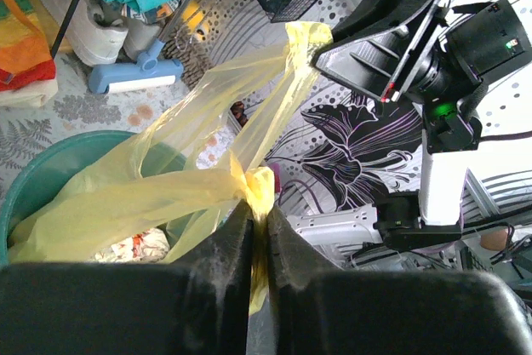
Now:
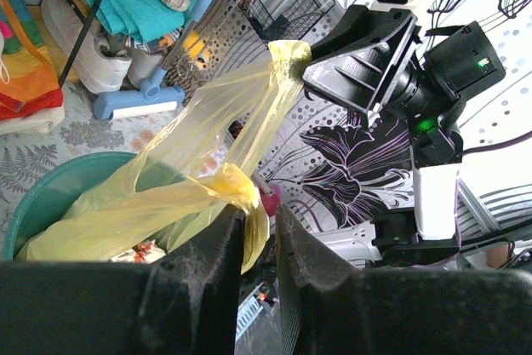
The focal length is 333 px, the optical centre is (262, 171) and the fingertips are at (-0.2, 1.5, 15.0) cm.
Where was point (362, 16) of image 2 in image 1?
out of view
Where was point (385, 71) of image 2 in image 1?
[402, 56]
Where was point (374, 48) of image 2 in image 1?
[393, 32]
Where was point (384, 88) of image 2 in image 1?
[404, 75]
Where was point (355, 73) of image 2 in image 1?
[371, 59]
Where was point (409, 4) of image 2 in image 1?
out of view
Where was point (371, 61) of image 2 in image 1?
[388, 46]
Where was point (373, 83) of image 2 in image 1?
[389, 69]
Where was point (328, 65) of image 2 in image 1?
[344, 52]
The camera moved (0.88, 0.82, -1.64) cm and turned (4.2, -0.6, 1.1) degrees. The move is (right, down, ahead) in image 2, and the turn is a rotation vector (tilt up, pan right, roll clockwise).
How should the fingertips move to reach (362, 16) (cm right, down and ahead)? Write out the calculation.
In image 1: out of view, so can't triangulate
Estimated depth ~ 28.6 cm
Right of the camera = (x - centre x) * depth / focal length = (362 - 262) * 28.6 / 333 = 8.6 cm
Down from the camera = (y - centre y) * depth / focal length = (16 - 171) * 28.6 / 333 = -13.3 cm
Offset = (right, down, depth) - fingertips = (8.6, -13.3, 28.6) - (-0.2, 1.5, 15.0) = (8.8, -14.8, 13.6) cm
Is that point where the fingertips would close? no
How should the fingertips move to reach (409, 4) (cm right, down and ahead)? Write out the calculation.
In image 1: out of view, so can't triangulate
Estimated depth ~ 28.3 cm
Right of the camera ~ 12.6 cm
Down from the camera ~ -14.4 cm
Offset = (right, down, depth) - fingertips = (12.6, -14.4, 28.3) - (-0.2, 1.5, 15.0) = (12.8, -15.9, 13.3) cm
Is that point where the fingertips would close? no
